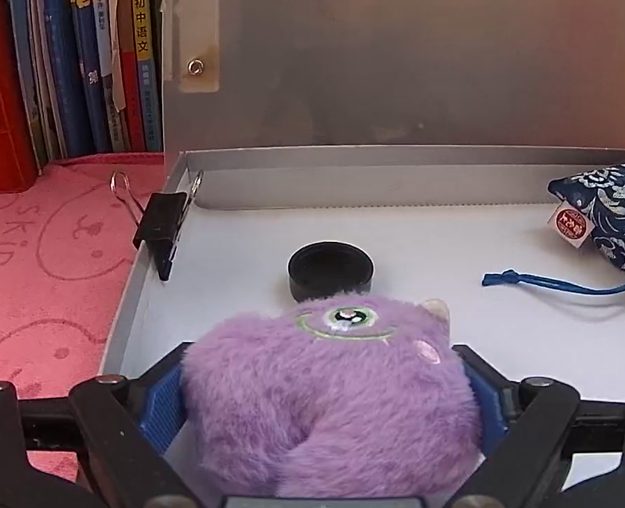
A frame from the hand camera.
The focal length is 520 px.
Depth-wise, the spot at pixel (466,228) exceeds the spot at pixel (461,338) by 5.3 cm.
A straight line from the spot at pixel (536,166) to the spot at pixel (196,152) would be 16.9 cm long.
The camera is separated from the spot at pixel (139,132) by 29.1 cm.
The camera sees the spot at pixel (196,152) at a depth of 23.6 cm.
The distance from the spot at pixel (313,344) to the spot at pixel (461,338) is 8.3 cm.
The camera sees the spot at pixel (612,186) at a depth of 21.2 cm.
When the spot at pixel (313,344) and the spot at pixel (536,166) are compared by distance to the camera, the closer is the spot at pixel (313,344).
